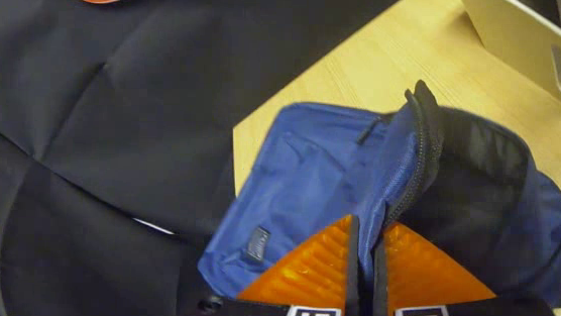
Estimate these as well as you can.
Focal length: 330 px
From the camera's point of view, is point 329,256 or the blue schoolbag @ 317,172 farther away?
Probably the blue schoolbag @ 317,172.
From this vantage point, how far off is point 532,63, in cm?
Somewhere near 27.5 centimetres.
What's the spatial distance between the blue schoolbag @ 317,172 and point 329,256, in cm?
Approximately 28.8 centimetres.
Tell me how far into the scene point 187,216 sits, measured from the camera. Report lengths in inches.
Somewhere near 31.5 inches.
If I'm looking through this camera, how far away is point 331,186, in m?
It's 0.381 metres away.
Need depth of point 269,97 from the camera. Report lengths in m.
0.710 metres from the camera.
